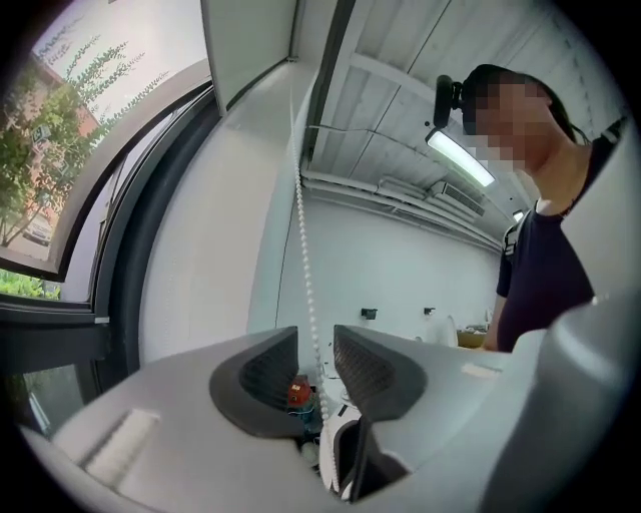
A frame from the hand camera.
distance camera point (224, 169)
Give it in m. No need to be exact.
0.28 meters.

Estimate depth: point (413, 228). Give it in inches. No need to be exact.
92 inches.

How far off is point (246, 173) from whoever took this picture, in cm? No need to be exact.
28 centimeters.

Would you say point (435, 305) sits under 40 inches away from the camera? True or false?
False.

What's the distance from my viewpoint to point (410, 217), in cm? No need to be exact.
227 centimeters.

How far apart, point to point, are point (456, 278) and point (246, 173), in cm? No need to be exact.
357 centimeters.

